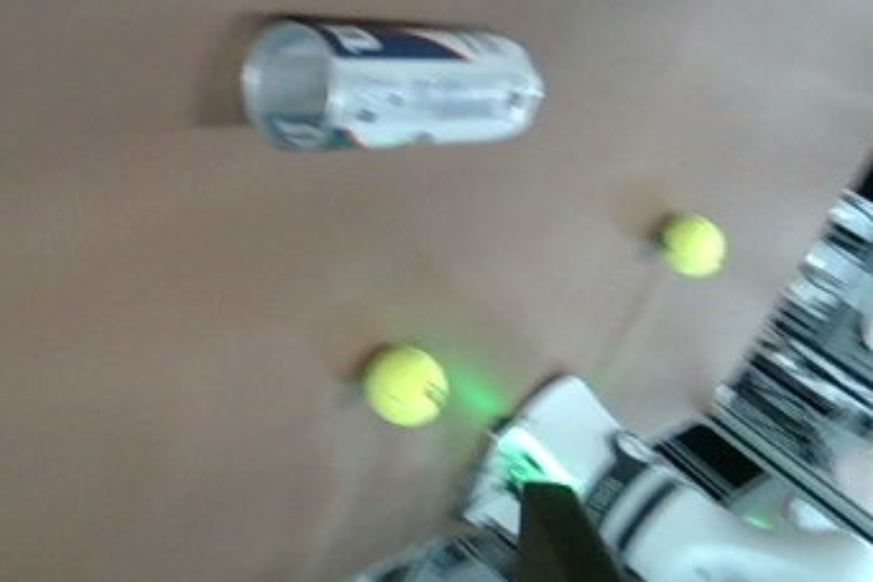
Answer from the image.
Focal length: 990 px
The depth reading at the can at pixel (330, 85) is 55.6 cm.
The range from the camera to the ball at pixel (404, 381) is 84.1 cm.
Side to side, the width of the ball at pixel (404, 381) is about 7.3 cm.
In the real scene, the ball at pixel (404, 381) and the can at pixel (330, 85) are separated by 37.3 cm, point to point.
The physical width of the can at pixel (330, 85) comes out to 7.6 cm.
